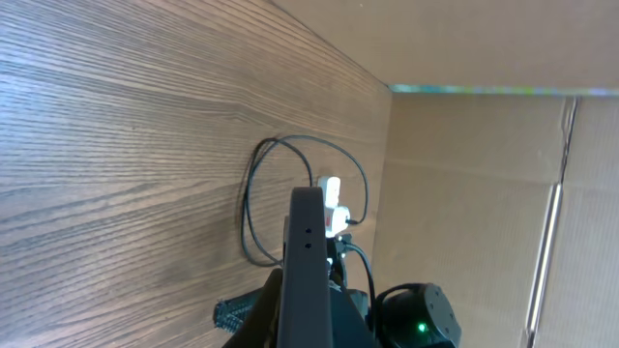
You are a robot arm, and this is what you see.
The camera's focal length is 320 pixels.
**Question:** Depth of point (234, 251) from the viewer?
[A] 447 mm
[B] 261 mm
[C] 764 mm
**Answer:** [A] 447 mm

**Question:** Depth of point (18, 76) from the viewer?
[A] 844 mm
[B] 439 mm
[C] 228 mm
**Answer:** [C] 228 mm

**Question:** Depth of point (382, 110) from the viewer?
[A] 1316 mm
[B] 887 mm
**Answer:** [B] 887 mm

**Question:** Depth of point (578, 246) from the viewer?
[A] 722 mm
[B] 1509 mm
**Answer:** [A] 722 mm

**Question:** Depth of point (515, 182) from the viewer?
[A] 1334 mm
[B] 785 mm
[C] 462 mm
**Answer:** [B] 785 mm

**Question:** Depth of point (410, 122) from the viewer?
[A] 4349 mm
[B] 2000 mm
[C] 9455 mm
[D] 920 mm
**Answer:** [D] 920 mm

